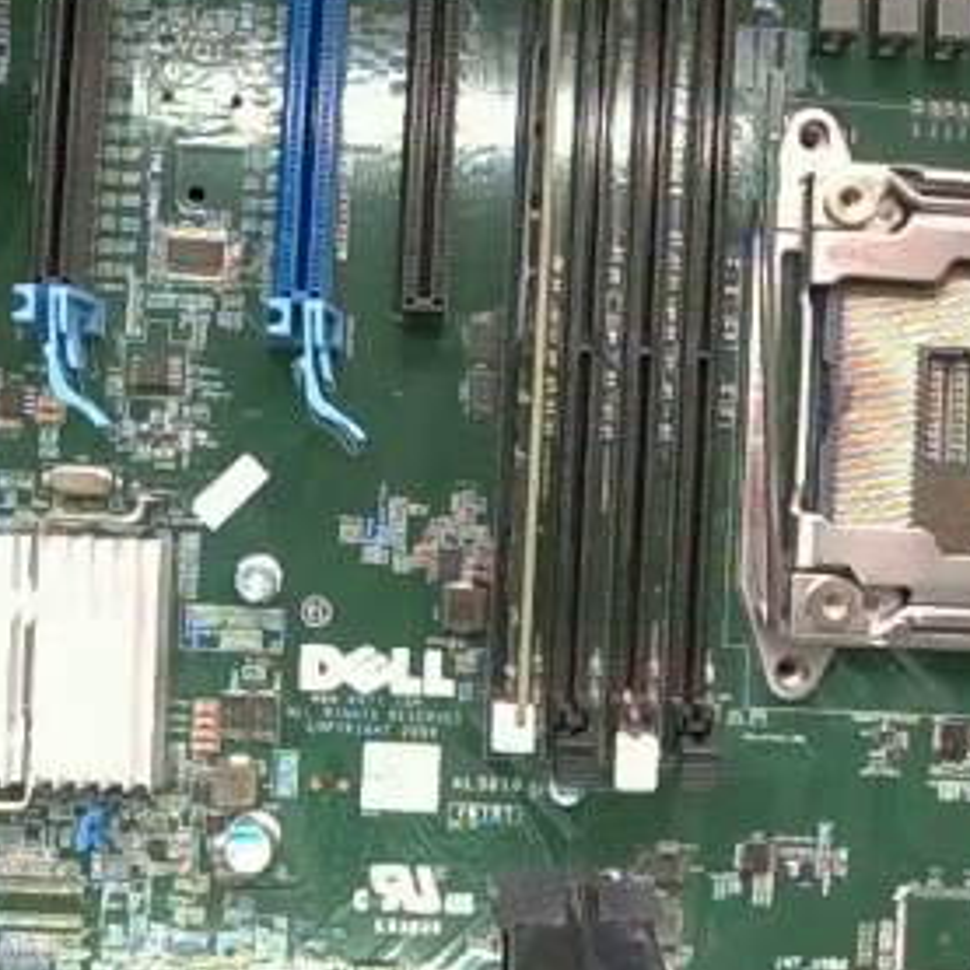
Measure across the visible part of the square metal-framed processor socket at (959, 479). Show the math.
Actual size ≈ 8.3 cm
Endpoints: (954, 648), (969, 172)
Size in pixels = sqrt((969 - 954)^2 + (648 - 172)^2) = 476 px
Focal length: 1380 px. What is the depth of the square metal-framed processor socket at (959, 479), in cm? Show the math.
Distance = focal length * actual size / size in pixels = 1380 * 8.3 / 476 = 24.1 cm
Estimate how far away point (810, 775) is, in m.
0.24
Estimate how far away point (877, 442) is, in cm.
24.1
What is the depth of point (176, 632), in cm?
23.6
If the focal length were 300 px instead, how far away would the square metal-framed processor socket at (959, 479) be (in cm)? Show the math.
Distance = focal length * actual size / size in pixels = 300 * 8.3 / 476 = 5.2 cm
